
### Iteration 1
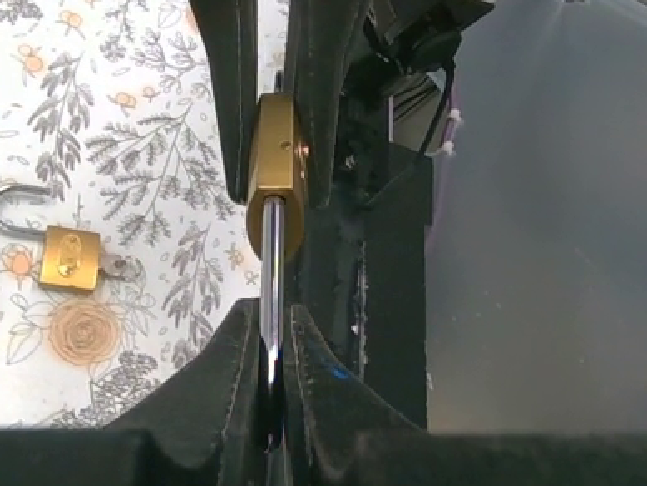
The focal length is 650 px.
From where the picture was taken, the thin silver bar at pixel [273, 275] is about 12.6 centimetres away.
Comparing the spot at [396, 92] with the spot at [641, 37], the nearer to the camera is the spot at [396, 92].
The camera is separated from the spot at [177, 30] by 47.2 centimetres.

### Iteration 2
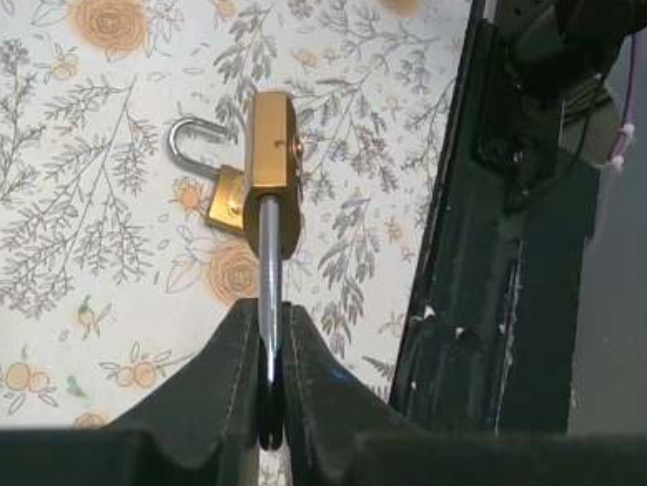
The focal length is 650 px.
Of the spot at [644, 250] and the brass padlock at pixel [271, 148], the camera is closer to the brass padlock at pixel [271, 148].
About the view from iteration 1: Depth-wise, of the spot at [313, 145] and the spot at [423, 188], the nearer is the spot at [313, 145].
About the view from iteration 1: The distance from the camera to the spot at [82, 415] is 35.1 centimetres.
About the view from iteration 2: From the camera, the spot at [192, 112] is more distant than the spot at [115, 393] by 6.7 centimetres.
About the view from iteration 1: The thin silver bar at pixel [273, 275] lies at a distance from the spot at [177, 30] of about 39.5 centimetres.
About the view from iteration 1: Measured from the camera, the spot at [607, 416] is 55.3 centimetres away.
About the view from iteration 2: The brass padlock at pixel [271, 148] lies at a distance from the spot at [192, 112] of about 26.8 centimetres.
